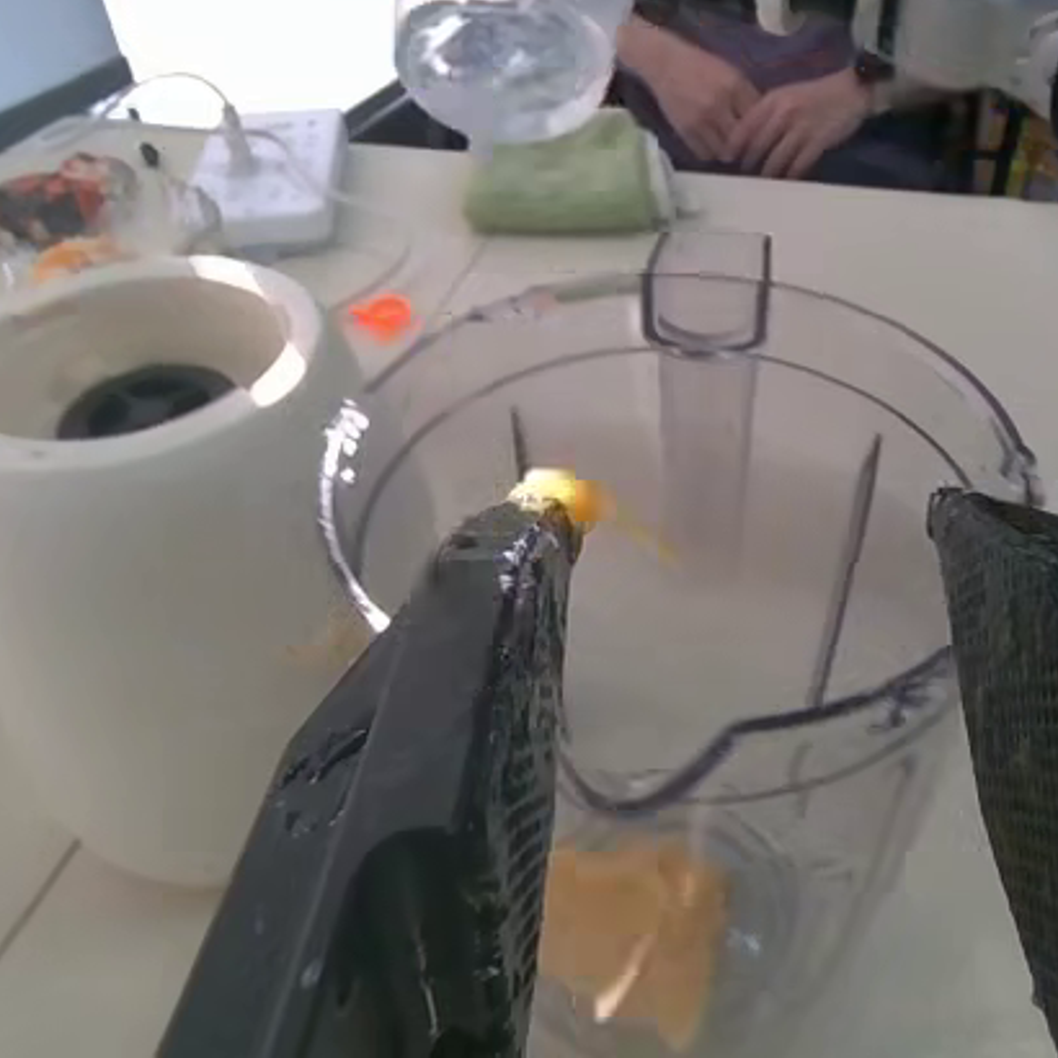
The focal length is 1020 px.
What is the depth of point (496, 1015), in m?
0.064
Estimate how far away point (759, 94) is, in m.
0.978
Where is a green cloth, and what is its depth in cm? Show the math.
Position in the image: (597, 179)
Opposite edges: (471, 181), (666, 167)
Span in pixels = sqrt((666 - 471)^2 + (181 - 167)^2) = 196 px
Physical span ≈ 13.0 cm
Depth = focal length * physical span / span in pixels = 1020 * 13.0 / 196 = 67.7 cm
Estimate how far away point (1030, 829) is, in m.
0.078
